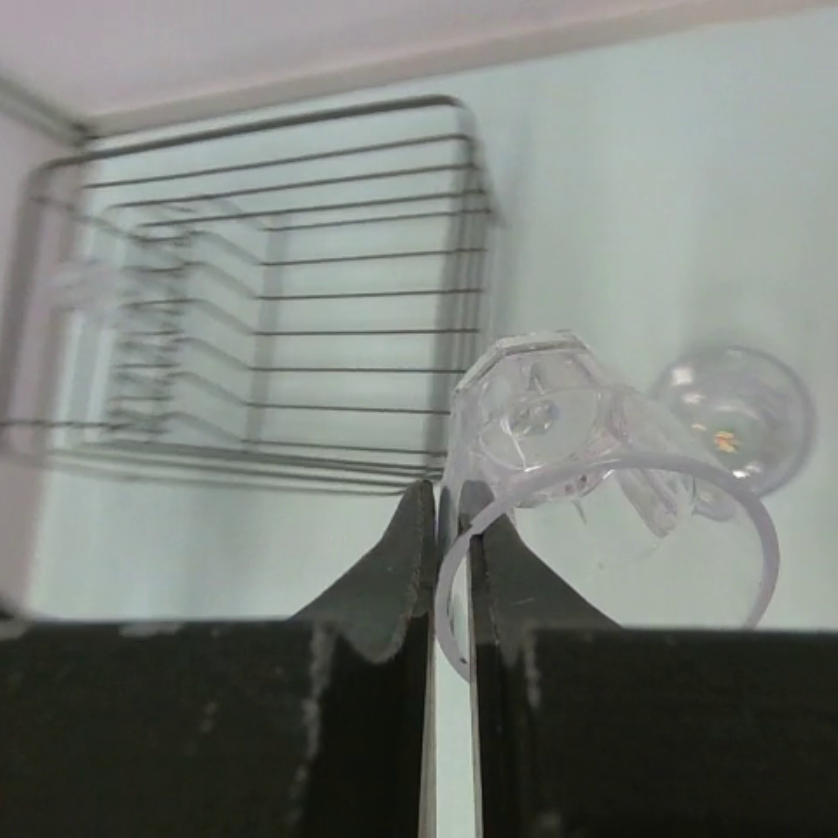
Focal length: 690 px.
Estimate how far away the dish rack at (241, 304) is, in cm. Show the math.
Actual span ≈ 32.1 cm
Opposite edges: (231, 482), (251, 125)
Apparent span = sqrt((251 - 231)^2 + (482 - 125)^2) = 358 px
Depth = focal length * actual span / apparent span = 690 * 32.1 / 358 = 61.9 cm
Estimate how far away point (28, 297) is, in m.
0.724
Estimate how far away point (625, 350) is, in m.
0.462
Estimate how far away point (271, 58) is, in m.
0.597
